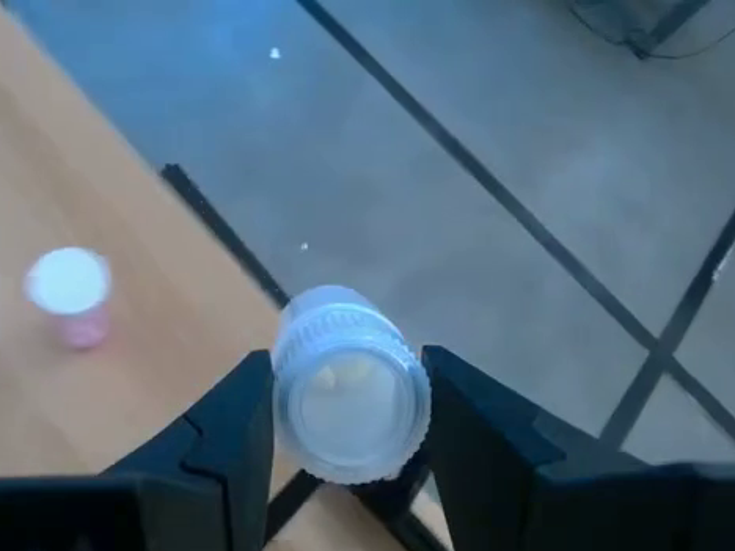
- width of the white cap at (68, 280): 29 millimeters
